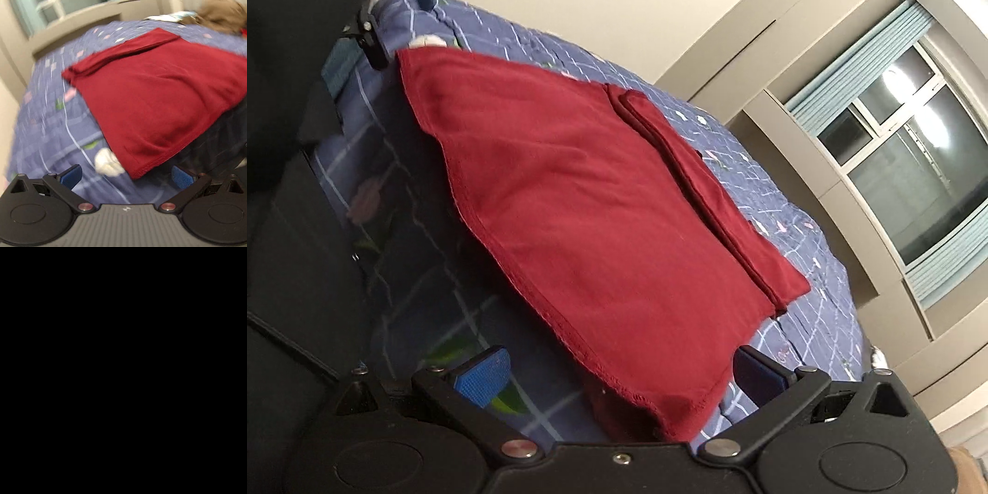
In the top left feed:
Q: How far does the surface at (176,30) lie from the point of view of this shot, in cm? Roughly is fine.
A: It's roughly 55 centimetres from the lens.
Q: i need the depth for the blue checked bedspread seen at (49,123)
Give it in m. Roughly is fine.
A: Around 0.30 metres.
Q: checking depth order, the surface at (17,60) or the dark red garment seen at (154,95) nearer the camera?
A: the dark red garment seen at (154,95)
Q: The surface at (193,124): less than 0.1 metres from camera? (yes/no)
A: no
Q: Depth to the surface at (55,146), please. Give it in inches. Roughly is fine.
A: The camera is 9 inches from the surface at (55,146).
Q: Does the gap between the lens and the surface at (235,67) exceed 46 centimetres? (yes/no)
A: no
